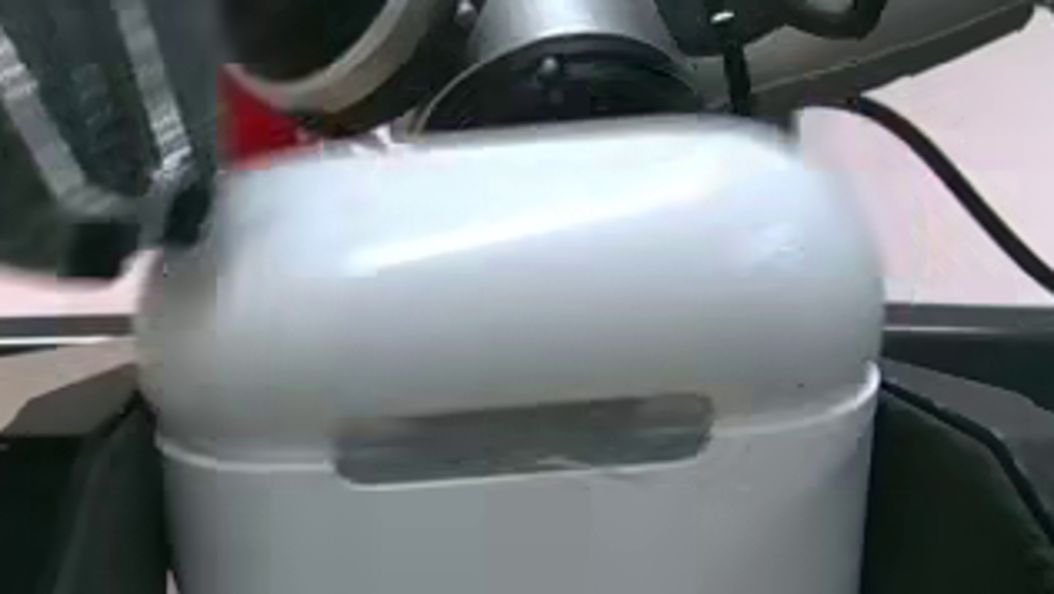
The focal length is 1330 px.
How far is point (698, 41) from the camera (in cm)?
29.1
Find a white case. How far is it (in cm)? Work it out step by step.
Pixel: (515, 405)
Endpoints: (168, 477), (872, 417)
Size in the image = sqrt((872 - 168)**2 + (477 - 417)**2) = 707 px
Actual size ~ 4.6 cm
Distance from the camera = focal length * actual size / size in the image = 1330 * 4.6 / 707 = 8.7 cm
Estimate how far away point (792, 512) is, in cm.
8.7
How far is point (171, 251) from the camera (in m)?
0.087
